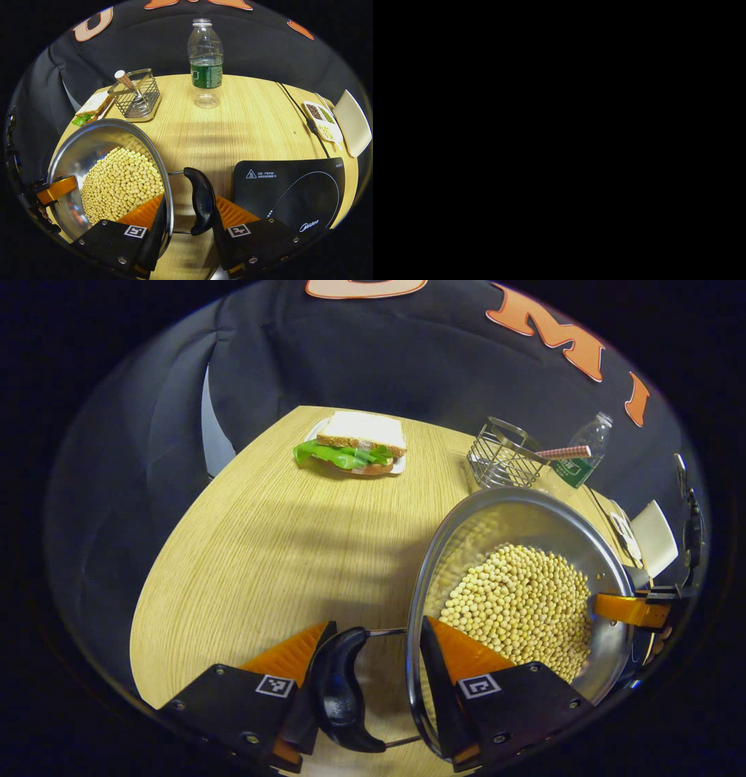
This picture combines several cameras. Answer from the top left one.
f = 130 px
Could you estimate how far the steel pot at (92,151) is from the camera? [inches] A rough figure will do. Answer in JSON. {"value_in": 8}
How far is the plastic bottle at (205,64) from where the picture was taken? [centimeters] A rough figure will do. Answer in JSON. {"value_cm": 17}
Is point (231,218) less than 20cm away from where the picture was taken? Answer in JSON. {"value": true}
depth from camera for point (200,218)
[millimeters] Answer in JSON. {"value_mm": 99}
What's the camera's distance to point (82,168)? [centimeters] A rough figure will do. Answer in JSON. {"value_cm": 18}
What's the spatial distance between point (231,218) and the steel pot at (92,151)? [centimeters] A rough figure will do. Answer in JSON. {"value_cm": 25}
